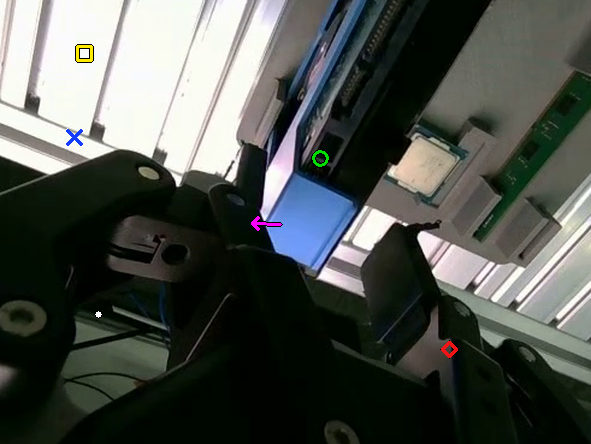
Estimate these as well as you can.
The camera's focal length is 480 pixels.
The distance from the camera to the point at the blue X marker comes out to 29.2 cm.
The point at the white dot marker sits 119.1 cm from the camera.
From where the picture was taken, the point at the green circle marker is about 13.4 cm away.
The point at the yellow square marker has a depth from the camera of 26.8 cm.
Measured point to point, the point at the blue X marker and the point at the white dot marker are 101.2 cm apart.
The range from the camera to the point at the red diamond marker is 9.7 cm.
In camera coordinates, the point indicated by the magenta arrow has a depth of 10.8 cm.
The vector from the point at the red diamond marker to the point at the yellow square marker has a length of 25.7 cm.
